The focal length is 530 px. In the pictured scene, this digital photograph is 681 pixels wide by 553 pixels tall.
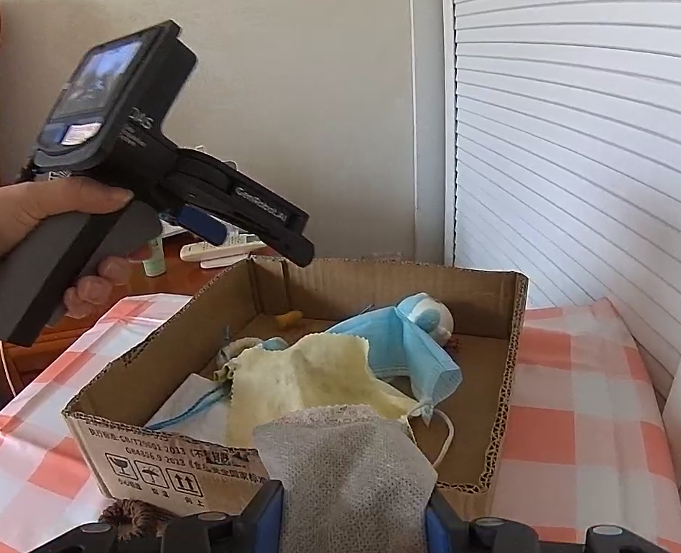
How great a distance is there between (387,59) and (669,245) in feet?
2.377

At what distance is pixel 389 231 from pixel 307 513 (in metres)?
1.034

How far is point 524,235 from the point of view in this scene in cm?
72.4

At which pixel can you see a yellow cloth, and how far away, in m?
(310, 382), 0.355 m

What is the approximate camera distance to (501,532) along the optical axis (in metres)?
0.082

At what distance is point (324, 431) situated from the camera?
0.137 m

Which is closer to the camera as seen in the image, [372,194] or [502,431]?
[502,431]

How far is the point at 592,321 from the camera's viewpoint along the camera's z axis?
1.557ft

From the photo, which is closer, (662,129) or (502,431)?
(502,431)

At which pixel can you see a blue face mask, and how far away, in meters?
(407, 352), 0.382 meters

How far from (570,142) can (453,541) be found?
0.572 meters

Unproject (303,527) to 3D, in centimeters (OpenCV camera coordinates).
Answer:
(-0.9, 5.8, 11.4)

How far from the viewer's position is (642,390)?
0.378 metres

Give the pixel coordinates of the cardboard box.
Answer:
[496,421]

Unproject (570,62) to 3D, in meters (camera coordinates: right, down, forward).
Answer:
(0.253, -0.253, 0.533)

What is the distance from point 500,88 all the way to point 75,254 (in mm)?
673

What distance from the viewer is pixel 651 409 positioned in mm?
356

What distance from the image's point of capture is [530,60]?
629mm

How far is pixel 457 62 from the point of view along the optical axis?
921 millimetres

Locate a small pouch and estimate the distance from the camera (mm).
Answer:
(353, 526), 115 mm

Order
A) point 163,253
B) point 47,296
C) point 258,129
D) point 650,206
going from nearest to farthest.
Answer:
point 47,296, point 650,206, point 163,253, point 258,129
